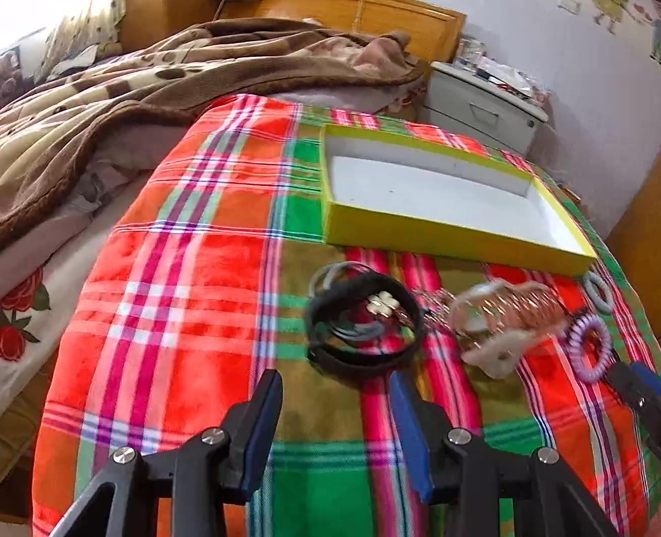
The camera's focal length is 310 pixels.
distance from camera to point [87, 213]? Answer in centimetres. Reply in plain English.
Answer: The distance between the camera and point [87, 213] comes out to 31.9 centimeters.
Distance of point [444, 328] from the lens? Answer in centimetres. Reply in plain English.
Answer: The depth of point [444, 328] is 17.8 centimeters.
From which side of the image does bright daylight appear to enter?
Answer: Bright daylight appears to enter from the upper left of the image.
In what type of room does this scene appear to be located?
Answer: A bedroom
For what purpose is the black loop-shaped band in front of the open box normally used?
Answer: Tying back hair
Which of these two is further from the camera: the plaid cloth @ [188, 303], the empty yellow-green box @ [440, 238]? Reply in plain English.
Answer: From the camera's viewpoint, the farther of the plaid cloth @ [188, 303] and the empty yellow-green box @ [440, 238] is the empty yellow-green box.
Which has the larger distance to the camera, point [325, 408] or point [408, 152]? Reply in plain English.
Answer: Comparing point [408, 152] and point [325, 408], the more distant object is point [408, 152].
